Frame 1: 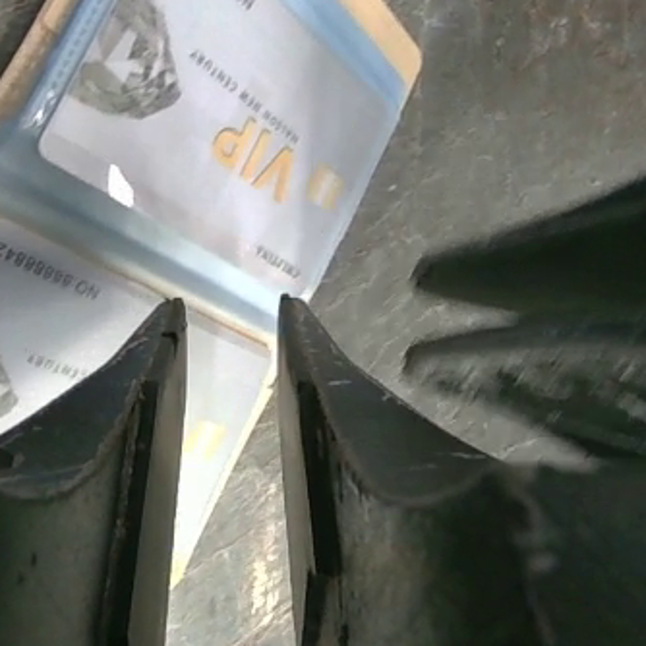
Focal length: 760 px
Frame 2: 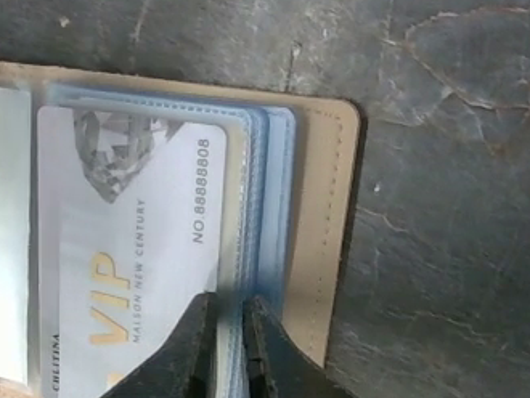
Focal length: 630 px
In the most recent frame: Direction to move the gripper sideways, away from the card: right.
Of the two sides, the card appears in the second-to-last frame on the left.
